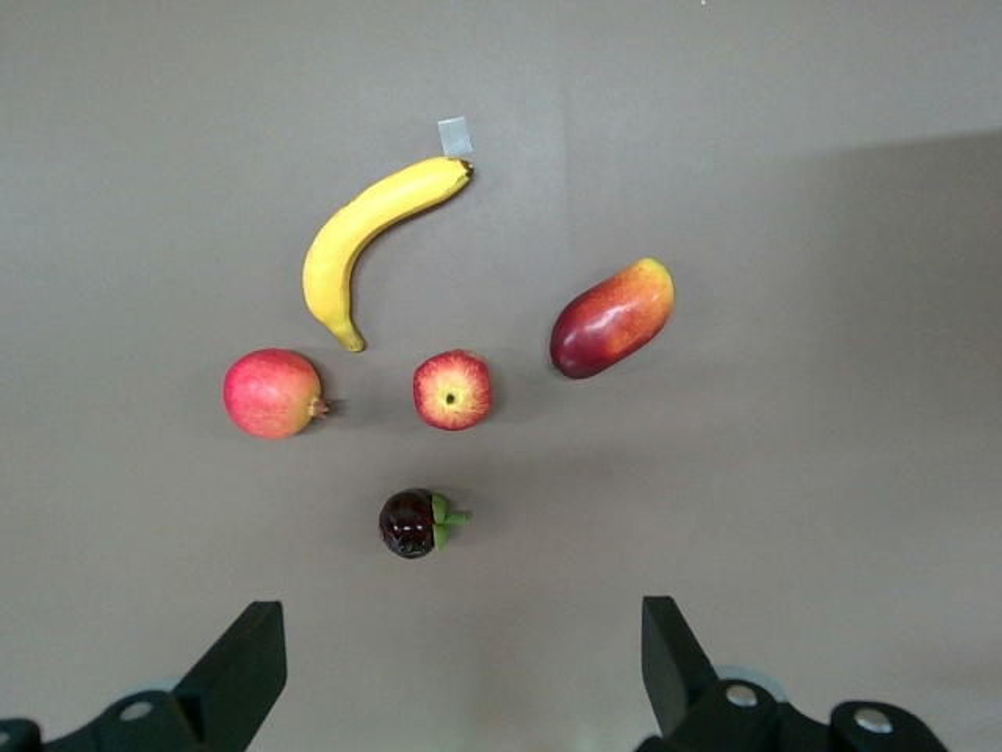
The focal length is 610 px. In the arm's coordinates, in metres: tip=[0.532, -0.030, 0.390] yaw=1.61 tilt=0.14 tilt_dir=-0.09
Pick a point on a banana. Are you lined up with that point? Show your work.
Banana: at (436, 179)
Spot straight below the gripper: (501, 355)
Error right in the image ≈ -0.048 m
Error up in the image ≈ 0.150 m
Image right, in the arm's axes = (cos(yaw), sin(yaw)) = (cos(1.61), sin(1.61)) = (-0.039, 0.999)
Image up, in the arm's axes = (-sin(yaw), cos(yaw)) = (-0.999, -0.039)
Move = error right × image right + error up × image up = -0.048 × (-0.039, 0.999) + 0.150 × (-0.999, -0.039) = (-0.148, -0.054) m
Target = tip + move = (0.532, -0.030) + (-0.148, -0.054) = (0.384, -0.084) m
Length of the move = √((-0.148)² + (-0.054)²) = 0.158 m
Lined up (within 0.02 m)? 0.158 ≥ 0.02, so no
